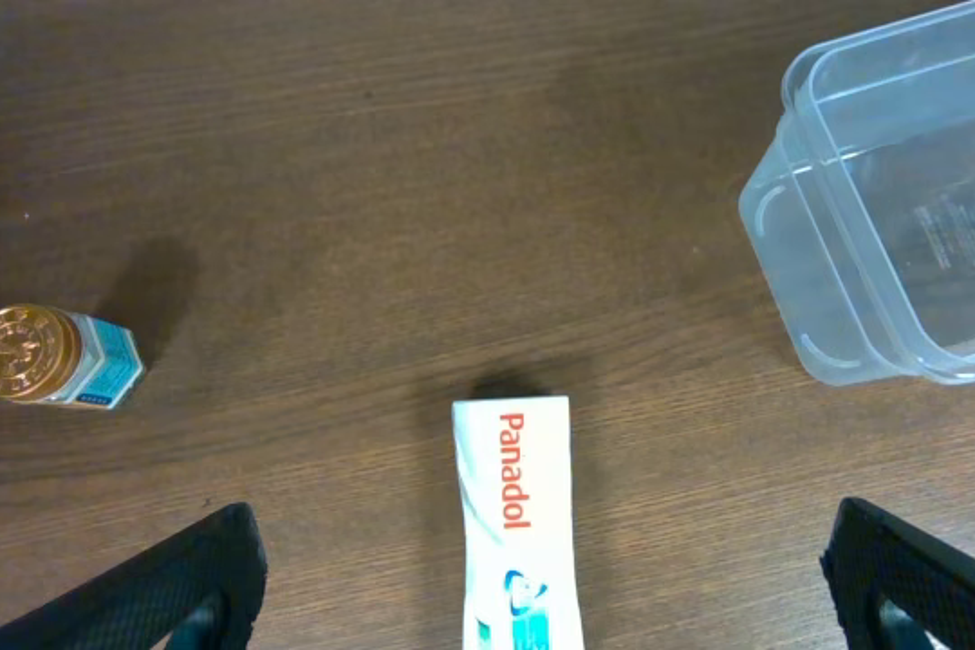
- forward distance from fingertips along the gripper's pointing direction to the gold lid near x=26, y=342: 13.3 centimetres
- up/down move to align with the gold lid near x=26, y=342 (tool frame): Down 3.5 centimetres
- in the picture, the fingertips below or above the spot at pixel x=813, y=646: Above
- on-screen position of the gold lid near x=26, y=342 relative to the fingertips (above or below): Above
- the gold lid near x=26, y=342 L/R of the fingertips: Left
